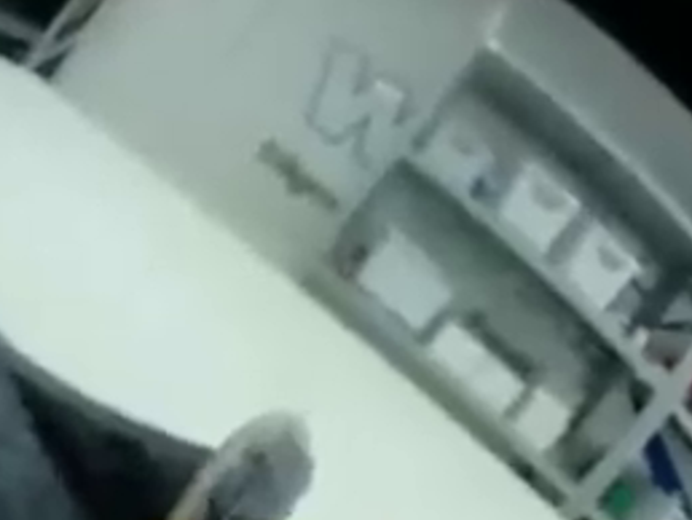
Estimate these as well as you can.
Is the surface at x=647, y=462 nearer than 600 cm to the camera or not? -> yep
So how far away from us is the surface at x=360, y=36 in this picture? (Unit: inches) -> 107.0 in
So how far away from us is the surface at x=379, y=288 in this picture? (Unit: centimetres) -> 239.3 cm
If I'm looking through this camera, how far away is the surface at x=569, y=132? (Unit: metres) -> 2.231 m
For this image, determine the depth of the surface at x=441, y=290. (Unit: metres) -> 2.366 m
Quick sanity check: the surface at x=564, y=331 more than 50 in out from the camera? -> yep
